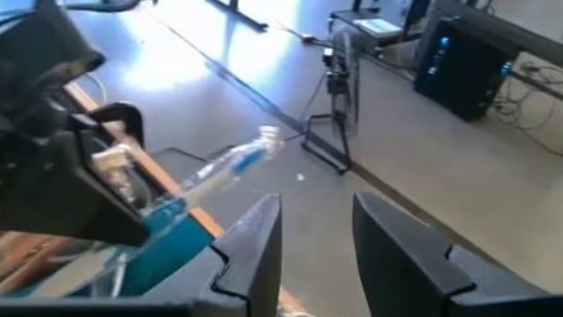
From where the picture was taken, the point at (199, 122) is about 2.05 m away.
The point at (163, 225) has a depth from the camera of 0.25 m.
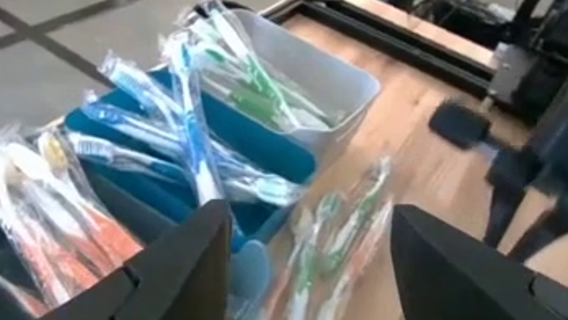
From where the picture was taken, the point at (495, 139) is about 0.41 m away.
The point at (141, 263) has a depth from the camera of 0.08 m.
